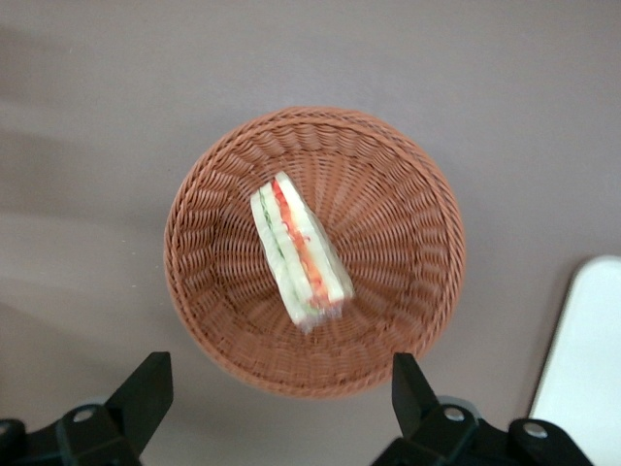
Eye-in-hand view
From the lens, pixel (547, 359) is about forty-four centimetres away.
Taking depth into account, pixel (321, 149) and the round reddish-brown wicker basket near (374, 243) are eleven centimetres apart.
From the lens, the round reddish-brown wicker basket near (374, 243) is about forty centimetres away.
